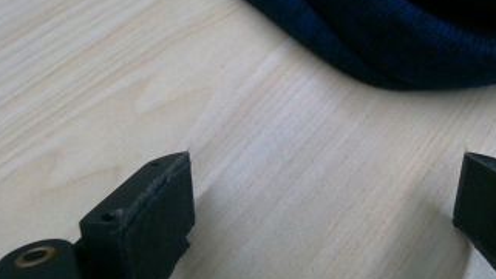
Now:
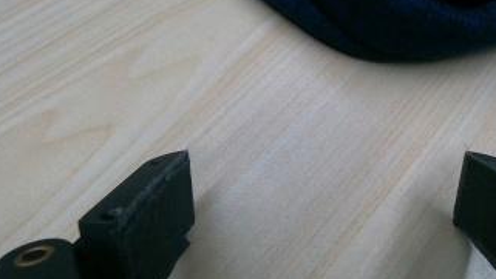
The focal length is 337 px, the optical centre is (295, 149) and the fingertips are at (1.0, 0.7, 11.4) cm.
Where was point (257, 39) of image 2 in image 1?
[270, 66]
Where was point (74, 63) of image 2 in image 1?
[77, 97]
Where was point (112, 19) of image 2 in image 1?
[115, 45]
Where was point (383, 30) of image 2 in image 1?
[409, 60]
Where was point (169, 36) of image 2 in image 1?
[177, 64]
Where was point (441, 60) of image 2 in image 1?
[467, 89]
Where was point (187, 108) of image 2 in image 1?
[200, 146]
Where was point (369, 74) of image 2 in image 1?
[392, 105]
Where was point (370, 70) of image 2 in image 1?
[392, 100]
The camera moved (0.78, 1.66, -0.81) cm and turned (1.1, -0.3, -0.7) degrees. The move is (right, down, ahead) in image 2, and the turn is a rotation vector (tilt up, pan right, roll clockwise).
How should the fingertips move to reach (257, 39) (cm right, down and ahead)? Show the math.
Same point in image 1: (270, 66)
Lens distortion: small
Corrected for the turn = (270, 66) rotated by (-1.1, 0.3, 0.7) degrees = (273, 73)
Disparity in y = 73 - 39 = 34 px
Pixels from centre = 73 - 149 = -76 px
Depth = (focal length × move down - pixels from centre × move ahead) / disparity = (337 × 1.66 - (-76) × (-0.81)) / 34 = (559.42 - 61.56) / 34 = 497.86 / 34 = 14.6 cm
Right of the camera = (x - centre x) × depth / focal length = (257 - 295) × 14.6 / 337 = -1.6 cm
Down from the camera = (y - centre y) × depth / focal length = (39 - 149) × 14.6 / 337 = -4.8 cm
Offset = (right, down, depth) - fingertips = (-1.6, -4.8, 14.6) - (1.0, 0.7, 11.4) = (-2.6, -5.5, 3.2) cm
Is that point where the fingertips would close? no
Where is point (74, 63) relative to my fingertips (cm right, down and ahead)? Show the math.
Same point in image 1: (77, 97)
Lens distortion: small
Corrected for the turn = (77, 97) rotated by (-1.1, 0.3, 0.7) degrees = (81, 101)
Disparity in y = 101 - 63 = 38 px
Pixels from centre = 101 - 149 = -48 px
Depth = (focal length × move down - pixels from centre × move ahead) / disparity = (337 × 1.66 - (-48) × (-0.81)) / 38 = (559.42 - 38.88) / 38 = 520.54 / 38 = 13.7 cm
Right of the camera = (x - centre x) × depth / focal length = (74 - 295) × 13.7 / 337 = -9.0 cm
Down from the camera = (y - centre y) × depth / focal length = (63 - 149) × 13.7 / 337 = -3.5 cm
Offset = (right, down, depth) - fingertips = (-9.0, -3.5, 13.7) - (1.0, 0.7, 11.4) = (-10.0, -4.2, 2.3) cm
Is that point where the fingertips would close? no
